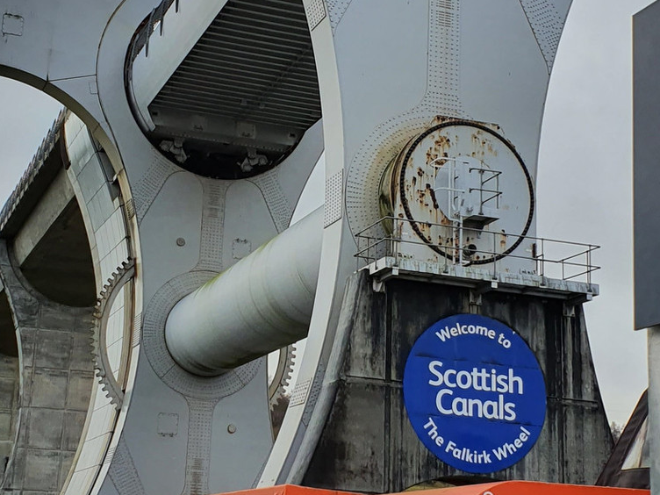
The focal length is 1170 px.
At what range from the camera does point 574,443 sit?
1596cm

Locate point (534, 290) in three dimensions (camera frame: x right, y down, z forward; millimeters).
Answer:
(2776, 575, 16095)

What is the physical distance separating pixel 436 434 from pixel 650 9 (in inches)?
380

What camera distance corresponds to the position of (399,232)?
1594 centimetres

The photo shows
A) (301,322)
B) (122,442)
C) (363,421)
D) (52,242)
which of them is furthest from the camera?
(52,242)

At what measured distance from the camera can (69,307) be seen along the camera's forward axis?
143 feet

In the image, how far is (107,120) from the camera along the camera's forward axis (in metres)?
27.9

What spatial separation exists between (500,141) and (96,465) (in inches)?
563

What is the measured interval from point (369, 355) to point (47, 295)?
30.6 meters

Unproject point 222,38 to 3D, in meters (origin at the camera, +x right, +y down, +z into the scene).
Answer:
(-2.18, -4.24, 23.64)

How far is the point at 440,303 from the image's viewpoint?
15822 millimetres

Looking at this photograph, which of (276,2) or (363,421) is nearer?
(363,421)

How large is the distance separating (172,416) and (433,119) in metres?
12.5

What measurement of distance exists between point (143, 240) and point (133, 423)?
4.24m

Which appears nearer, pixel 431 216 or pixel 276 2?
pixel 431 216

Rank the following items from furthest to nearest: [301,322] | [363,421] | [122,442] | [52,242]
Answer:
[52,242]
[122,442]
[301,322]
[363,421]

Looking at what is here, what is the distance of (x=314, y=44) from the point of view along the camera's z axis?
1778 centimetres

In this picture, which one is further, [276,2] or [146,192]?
[146,192]

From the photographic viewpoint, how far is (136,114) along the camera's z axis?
28.2 meters

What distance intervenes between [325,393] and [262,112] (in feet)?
44.5

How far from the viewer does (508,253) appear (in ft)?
54.0

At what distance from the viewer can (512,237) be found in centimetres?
1649

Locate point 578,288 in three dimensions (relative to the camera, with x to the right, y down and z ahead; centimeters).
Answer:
(341, 56, 1631)
